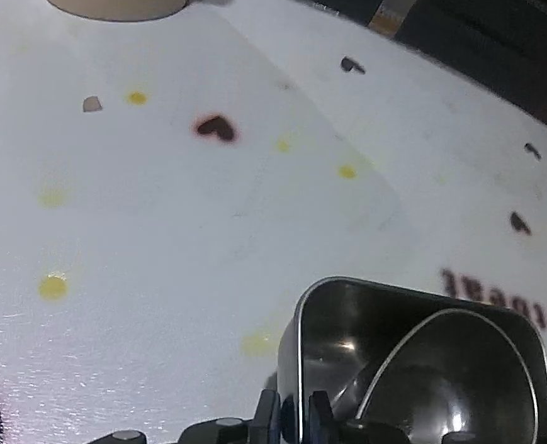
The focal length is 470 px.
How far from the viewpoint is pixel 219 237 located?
0.273 meters

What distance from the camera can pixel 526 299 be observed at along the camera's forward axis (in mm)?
346

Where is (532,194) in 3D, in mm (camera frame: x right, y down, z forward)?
(279, -39, 456)

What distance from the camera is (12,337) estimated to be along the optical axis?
19.5 cm

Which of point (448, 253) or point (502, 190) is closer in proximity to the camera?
point (448, 253)

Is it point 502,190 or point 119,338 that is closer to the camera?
point 119,338

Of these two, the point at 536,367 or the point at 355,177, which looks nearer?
the point at 536,367

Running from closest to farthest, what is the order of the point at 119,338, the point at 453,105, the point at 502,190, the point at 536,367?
the point at 536,367 < the point at 119,338 < the point at 502,190 < the point at 453,105

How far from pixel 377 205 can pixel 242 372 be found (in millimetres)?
172

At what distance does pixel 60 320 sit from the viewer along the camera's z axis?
0.209 metres

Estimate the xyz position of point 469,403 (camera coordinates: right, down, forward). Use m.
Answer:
(0.092, 0.083, 0.195)

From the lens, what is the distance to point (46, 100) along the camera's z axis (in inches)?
11.48

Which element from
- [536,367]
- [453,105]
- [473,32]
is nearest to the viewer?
[536,367]

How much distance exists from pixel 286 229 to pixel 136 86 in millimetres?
156

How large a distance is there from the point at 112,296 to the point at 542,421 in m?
0.215

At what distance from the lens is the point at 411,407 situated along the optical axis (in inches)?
7.67

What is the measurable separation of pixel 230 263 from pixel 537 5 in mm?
883

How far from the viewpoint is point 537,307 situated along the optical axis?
1.136ft

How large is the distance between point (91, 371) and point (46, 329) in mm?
31

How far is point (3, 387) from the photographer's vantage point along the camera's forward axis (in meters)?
0.179

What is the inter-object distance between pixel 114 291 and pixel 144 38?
24.1 centimetres

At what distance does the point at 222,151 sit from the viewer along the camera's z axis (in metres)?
0.316

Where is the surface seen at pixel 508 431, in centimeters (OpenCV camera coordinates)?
(10.7, 9.2, 17.8)
